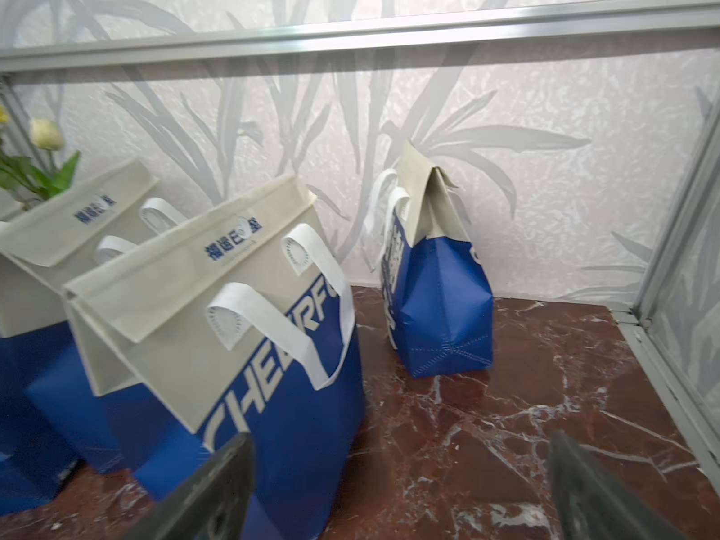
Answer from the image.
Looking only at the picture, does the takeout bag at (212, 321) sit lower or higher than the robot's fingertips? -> Higher.
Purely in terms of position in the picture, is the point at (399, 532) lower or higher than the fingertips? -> Lower.
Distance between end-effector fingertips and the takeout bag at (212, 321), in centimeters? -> 15.3 cm.
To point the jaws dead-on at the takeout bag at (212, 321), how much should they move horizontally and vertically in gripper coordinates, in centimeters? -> 11.8 cm to the left, 2.3 cm down.
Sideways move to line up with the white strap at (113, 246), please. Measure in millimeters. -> 254 mm to the left.
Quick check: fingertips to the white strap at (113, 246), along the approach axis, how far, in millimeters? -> 184 mm.
